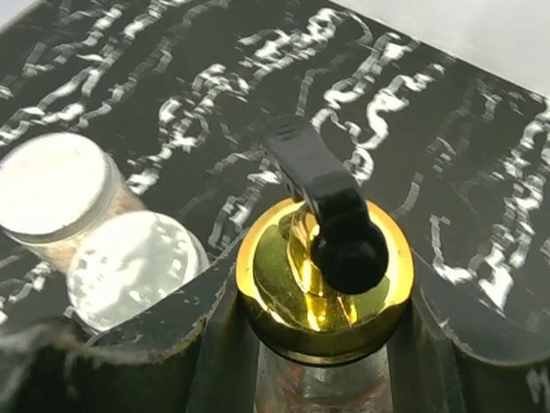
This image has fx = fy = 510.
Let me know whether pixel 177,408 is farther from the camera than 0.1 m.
no
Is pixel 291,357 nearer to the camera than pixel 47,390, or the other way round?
pixel 47,390
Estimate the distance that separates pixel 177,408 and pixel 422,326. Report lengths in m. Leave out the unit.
0.039
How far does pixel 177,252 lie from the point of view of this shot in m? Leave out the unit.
0.229
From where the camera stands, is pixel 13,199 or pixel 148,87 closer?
pixel 13,199
